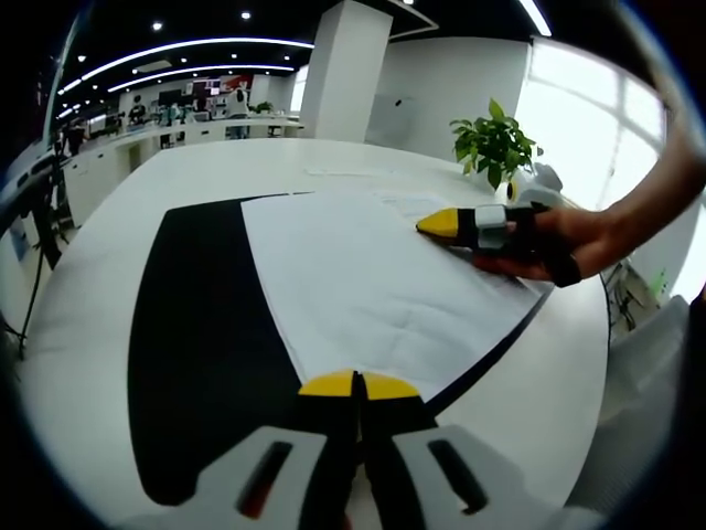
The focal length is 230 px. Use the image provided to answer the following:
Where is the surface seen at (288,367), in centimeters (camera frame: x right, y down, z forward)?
(-3.9, 5.8, 12.0)

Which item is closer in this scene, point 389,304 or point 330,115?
point 389,304

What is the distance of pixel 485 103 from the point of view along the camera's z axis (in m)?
1.843

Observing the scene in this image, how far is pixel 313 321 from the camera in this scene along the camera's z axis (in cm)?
14.9

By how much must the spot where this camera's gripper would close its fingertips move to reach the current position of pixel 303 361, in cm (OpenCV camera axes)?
(-3.3, -0.3, 0.8)

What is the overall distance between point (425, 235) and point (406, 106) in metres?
3.327

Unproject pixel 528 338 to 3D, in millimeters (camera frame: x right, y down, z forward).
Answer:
(166, 70, 170)

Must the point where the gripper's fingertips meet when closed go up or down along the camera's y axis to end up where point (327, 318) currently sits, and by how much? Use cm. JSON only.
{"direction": "up", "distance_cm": 2.3}

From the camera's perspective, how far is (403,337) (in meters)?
0.148

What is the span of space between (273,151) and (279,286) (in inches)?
22.57

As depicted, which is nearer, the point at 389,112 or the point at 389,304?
the point at 389,304

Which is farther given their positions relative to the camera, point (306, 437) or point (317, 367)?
point (317, 367)

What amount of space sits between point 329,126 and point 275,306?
2.867 metres

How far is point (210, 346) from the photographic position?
11.6 cm

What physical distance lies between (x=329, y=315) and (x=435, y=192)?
460 millimetres

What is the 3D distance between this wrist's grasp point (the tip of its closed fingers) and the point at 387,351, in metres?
0.028

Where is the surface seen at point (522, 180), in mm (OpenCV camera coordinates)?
(189, -96, 202)

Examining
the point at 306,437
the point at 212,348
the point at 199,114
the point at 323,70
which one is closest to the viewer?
the point at 306,437

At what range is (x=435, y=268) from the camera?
0.718 ft

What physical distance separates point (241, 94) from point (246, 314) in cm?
463.1

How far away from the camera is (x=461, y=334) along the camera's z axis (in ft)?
0.508

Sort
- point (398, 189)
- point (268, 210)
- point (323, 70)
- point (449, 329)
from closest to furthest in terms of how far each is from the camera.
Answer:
point (449, 329) < point (268, 210) < point (398, 189) < point (323, 70)

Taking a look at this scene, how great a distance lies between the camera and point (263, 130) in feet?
12.851

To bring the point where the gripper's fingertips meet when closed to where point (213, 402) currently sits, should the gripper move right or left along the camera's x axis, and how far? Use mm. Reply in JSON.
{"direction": "left", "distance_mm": 78}

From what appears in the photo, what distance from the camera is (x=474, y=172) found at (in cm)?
77.3

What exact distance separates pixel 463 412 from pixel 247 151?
72.3 centimetres

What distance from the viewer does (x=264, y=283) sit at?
0.169 meters
